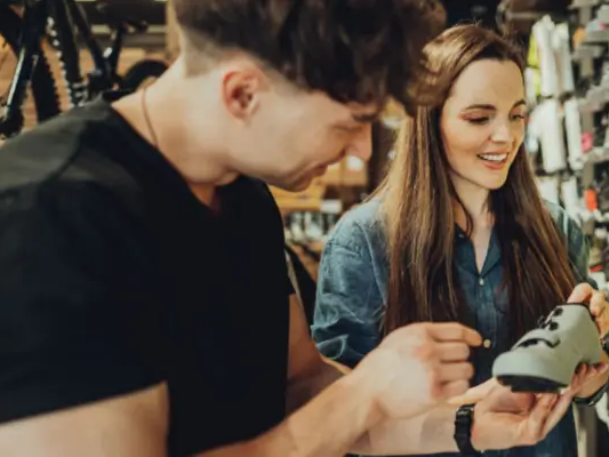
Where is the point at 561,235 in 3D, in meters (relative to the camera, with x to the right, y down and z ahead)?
(0.50, 0.01, 1.79)

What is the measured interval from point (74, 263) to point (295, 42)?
296 millimetres

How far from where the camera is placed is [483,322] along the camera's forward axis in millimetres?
1635

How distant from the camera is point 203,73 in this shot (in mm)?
923

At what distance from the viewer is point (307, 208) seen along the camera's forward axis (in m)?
5.64

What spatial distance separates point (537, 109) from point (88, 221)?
4.48 m

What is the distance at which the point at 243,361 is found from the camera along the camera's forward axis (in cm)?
103

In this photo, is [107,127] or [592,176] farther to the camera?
[592,176]

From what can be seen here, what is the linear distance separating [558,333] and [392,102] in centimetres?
47

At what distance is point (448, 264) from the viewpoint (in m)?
1.64

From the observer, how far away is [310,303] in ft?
11.6

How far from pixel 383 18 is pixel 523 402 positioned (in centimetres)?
73

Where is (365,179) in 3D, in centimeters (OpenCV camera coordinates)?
(38, -31, 578)

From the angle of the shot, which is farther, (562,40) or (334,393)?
(562,40)

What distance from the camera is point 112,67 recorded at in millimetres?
3534

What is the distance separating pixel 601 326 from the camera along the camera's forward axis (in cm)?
147

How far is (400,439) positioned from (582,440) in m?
3.16

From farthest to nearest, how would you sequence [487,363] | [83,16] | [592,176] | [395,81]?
[592,176], [83,16], [487,363], [395,81]

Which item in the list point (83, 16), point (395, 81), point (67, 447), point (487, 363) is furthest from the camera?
point (83, 16)

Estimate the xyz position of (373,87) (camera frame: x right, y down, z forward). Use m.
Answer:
(0.07, -0.14, 0.93)

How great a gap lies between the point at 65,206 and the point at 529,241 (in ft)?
3.54

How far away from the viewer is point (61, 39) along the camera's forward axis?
2909mm

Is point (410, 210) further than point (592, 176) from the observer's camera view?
No
